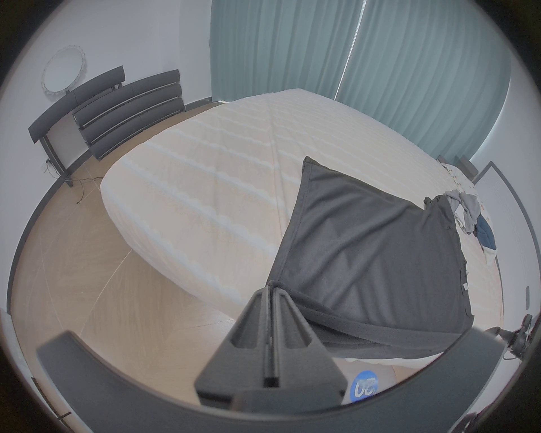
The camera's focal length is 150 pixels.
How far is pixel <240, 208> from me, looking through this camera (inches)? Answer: 8.8 in
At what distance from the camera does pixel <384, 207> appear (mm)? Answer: 253 mm
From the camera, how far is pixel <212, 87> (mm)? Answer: 1640 mm
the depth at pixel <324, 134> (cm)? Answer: 42.4 cm
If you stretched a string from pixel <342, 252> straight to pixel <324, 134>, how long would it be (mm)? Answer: 403 mm
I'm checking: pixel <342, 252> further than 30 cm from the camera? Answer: nope
